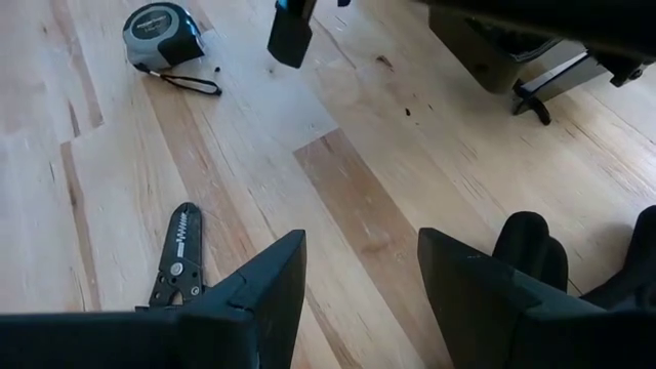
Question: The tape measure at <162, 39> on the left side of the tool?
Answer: yes

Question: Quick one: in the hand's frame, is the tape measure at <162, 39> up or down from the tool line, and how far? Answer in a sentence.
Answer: The up/down offset of the tape measure at <162, 39> from the tool axis, in the gripper's frame, is 7.4 cm up.

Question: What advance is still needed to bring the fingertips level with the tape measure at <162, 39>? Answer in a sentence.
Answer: The approach depth from the fingertips to the tape measure at <162, 39> is about 22.5 cm.

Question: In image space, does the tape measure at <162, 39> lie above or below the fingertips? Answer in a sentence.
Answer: In the shot, the tape measure at <162, 39> is above the fingertips.

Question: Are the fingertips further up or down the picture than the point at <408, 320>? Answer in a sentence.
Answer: The fingertips are further up in the picture.

